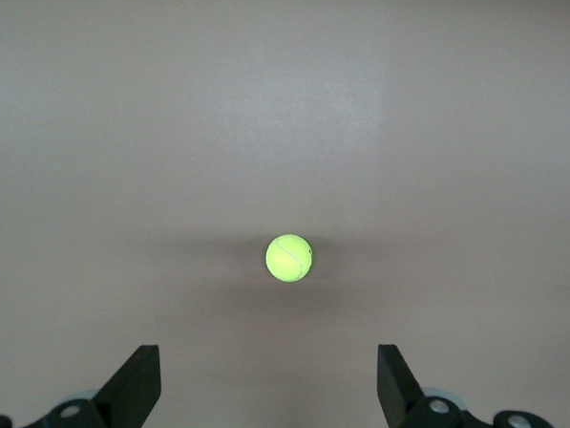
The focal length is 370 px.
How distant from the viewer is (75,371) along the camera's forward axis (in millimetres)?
598

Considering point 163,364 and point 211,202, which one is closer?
point 211,202

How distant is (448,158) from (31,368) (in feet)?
2.376

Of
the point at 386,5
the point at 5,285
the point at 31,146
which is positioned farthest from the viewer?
the point at 5,285

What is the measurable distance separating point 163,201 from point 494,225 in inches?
19.33

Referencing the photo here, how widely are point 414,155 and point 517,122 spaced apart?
5.95 inches

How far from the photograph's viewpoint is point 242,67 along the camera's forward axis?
51.4 cm

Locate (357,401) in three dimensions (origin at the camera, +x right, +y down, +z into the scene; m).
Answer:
(0.117, 0.303, 0.593)

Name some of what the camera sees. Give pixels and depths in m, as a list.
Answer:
- tennis ball (290, 259): 0.459 m

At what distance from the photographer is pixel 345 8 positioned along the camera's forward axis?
49.6 centimetres

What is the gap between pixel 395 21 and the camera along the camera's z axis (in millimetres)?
497

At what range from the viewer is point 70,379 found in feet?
1.970

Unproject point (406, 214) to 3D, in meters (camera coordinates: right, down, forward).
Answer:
(0.179, 0.001, 0.541)

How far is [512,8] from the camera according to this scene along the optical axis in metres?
0.490

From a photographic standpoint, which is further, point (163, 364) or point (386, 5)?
point (163, 364)

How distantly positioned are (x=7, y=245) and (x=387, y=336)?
0.599 meters

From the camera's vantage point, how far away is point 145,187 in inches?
21.52

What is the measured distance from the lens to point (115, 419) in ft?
0.380
